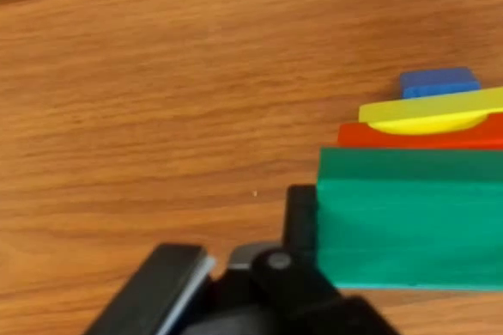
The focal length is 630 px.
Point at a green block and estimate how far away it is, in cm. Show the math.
Pixel: (436, 218)
Edges: (438, 288), (440, 151)
Apparent size = √((440 - 438)² + (288 - 151)²) = 137 px
Physical size ≈ 3.6 cm
Distance = focal length · physical size / apparent size = 630 · 3.6 / 137 = 16.6 cm
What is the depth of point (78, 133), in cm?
29.3
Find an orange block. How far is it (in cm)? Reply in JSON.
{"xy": [500, 134], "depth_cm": 20.1}
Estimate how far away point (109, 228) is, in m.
0.307
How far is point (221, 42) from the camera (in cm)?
27.7
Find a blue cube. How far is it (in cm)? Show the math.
Pixel: (428, 82)
Edges: (401, 86), (474, 77)
Apparent size = √((474 - 401)² + (86 - 77)²) = 74 px
Physical size ≈ 3.0 cm
Distance = focal length · physical size / apparent size = 630 · 3.0 / 74 = 25.5 cm
